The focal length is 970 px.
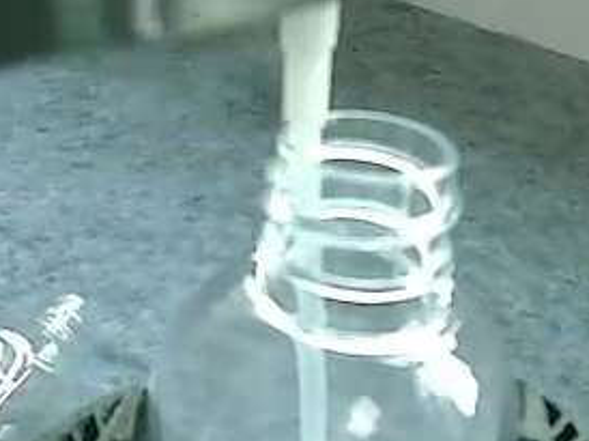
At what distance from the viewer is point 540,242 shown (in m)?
0.34

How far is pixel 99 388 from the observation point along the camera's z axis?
265 millimetres

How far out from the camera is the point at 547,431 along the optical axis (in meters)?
0.12

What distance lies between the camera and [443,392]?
0.11m

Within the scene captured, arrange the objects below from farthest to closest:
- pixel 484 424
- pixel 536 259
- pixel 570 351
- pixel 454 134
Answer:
1. pixel 454 134
2. pixel 536 259
3. pixel 570 351
4. pixel 484 424

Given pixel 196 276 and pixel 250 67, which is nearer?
pixel 196 276

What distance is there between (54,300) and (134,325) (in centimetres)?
2.7

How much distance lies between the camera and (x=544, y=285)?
32.2 cm

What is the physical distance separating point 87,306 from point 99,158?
82mm

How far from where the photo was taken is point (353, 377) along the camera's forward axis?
4.19 inches

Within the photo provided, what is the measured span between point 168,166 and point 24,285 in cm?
8.0

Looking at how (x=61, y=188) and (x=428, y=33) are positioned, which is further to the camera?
(x=428, y=33)

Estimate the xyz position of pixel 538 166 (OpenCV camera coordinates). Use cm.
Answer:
(9.4, -2.1, 38.0)

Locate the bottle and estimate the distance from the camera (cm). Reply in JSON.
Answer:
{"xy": [329, 353], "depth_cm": 10.6}

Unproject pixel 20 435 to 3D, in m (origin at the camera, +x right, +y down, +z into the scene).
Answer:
(-0.071, 0.056, 0.249)

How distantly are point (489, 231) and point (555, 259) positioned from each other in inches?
0.96

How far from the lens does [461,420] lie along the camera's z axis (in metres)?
0.11

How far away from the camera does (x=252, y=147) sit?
372mm
